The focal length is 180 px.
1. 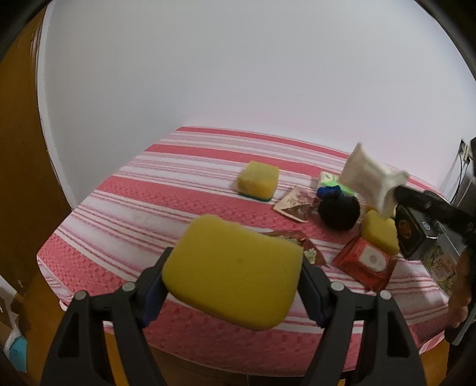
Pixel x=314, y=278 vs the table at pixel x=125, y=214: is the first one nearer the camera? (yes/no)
yes

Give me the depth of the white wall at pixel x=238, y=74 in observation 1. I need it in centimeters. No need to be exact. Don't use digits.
forty-two centimetres

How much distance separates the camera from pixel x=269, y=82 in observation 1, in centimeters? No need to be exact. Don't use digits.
forty-two centimetres

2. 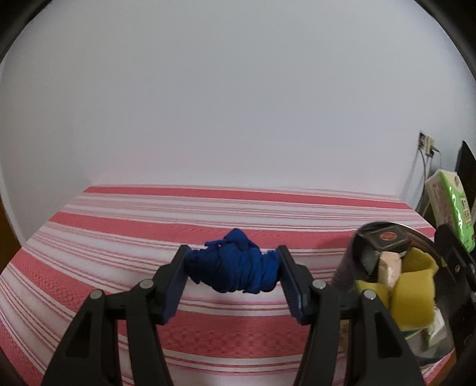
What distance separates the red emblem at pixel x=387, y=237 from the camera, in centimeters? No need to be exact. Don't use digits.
twenty-two centimetres

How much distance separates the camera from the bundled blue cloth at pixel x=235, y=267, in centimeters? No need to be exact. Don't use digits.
ten centimetres

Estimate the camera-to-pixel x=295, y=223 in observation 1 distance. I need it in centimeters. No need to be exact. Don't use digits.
twenty-three centimetres

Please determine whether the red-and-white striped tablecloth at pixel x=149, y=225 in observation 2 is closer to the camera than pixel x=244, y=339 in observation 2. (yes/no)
no

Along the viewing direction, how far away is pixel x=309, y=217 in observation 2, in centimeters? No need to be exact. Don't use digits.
thirty-eight centimetres

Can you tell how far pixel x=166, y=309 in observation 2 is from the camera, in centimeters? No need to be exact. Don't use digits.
seven centimetres

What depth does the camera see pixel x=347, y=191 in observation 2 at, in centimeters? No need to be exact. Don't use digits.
fifty-two centimetres

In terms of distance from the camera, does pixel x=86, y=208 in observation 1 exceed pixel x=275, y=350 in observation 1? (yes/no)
yes

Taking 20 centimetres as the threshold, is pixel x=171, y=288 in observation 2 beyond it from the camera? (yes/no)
no

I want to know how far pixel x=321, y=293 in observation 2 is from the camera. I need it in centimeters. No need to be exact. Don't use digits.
seven centimetres

